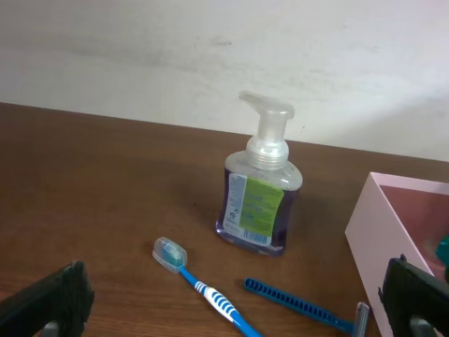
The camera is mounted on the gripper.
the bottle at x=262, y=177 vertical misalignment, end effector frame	down 67 mm
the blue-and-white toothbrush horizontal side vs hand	left
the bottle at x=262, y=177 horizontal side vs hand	right
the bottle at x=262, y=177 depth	301 mm
